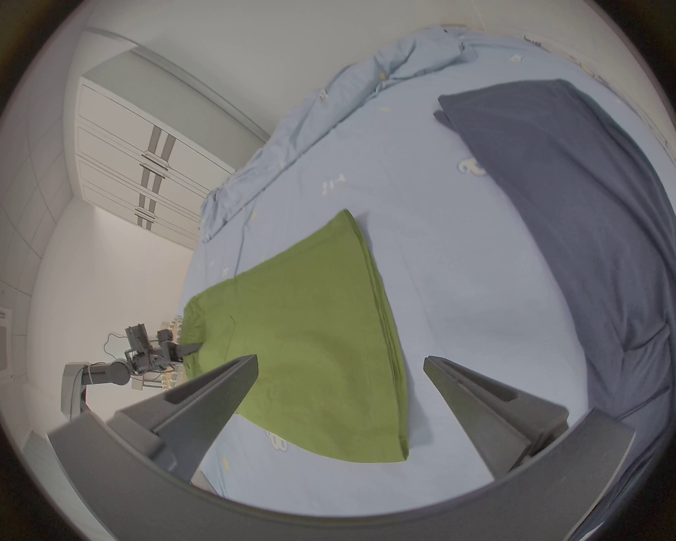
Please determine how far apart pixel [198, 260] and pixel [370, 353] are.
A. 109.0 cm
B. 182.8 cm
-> A. 109.0 cm
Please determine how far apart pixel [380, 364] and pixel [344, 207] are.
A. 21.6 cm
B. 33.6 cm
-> A. 21.6 cm
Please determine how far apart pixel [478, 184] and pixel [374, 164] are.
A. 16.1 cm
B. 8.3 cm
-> A. 16.1 cm
